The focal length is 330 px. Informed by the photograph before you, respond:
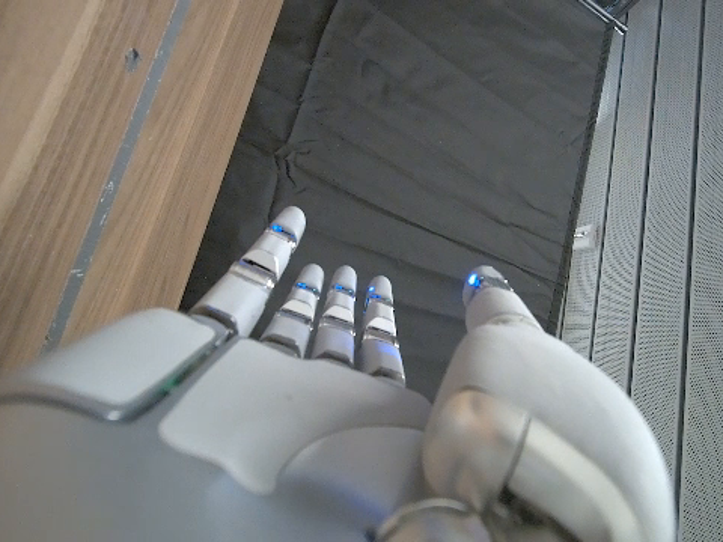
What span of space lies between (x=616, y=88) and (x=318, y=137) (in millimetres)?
2050

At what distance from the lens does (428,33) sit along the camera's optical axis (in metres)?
0.791

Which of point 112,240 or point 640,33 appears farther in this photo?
point 640,33

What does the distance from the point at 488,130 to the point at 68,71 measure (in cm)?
82.8

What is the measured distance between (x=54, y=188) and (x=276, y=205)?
0.437 meters

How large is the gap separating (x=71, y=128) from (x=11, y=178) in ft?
0.153

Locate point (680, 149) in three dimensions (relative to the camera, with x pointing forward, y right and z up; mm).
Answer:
(1347, 1410, 496)

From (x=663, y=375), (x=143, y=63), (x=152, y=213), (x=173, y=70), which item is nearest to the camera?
(x=143, y=63)

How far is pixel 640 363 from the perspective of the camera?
127.0cm

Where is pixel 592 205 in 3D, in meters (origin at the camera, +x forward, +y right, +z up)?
(1.729, 1.283, 0.335)

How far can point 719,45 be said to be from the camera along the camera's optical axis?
1.306 metres

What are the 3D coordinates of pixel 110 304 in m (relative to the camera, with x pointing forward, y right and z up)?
(0.319, -0.218, -0.028)

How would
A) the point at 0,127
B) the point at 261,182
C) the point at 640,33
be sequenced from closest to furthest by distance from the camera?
the point at 0,127 < the point at 261,182 < the point at 640,33

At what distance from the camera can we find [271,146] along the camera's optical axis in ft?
2.155

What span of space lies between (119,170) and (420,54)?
0.720 m

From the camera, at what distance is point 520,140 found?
33.73 inches

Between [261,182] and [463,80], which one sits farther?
[463,80]

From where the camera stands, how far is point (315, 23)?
0.708m

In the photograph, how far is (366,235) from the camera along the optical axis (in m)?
0.716

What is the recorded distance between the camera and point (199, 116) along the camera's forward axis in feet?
1.296

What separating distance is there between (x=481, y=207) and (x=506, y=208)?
79mm

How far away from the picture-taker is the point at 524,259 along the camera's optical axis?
844 mm

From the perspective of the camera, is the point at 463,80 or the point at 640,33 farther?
the point at 640,33
